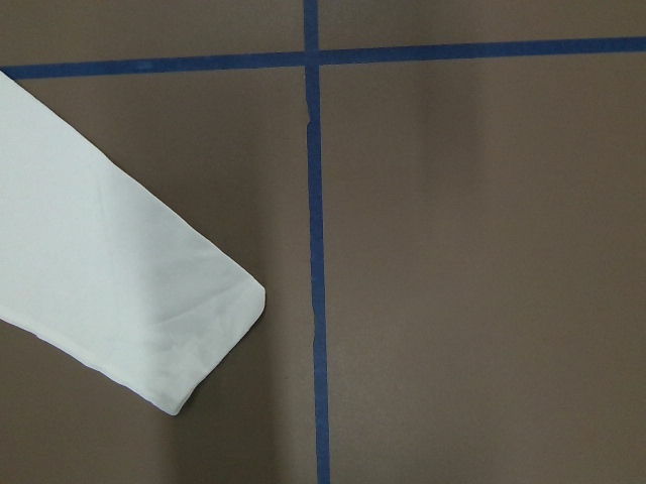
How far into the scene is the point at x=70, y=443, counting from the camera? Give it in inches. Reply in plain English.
The point at x=70, y=443 has a depth from the camera of 14 inches.
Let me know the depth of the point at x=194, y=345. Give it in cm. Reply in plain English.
The point at x=194, y=345 lies at roughly 35 centimetres from the camera.
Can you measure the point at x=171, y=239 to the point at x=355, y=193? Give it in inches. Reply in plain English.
As the crow flies, the point at x=171, y=239 to the point at x=355, y=193 is 6 inches.
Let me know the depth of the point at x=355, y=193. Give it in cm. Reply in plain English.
Seen from the camera, the point at x=355, y=193 lies at a depth of 34 centimetres.
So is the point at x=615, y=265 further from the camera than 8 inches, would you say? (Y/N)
Y
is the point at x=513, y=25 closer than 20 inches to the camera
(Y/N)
Y
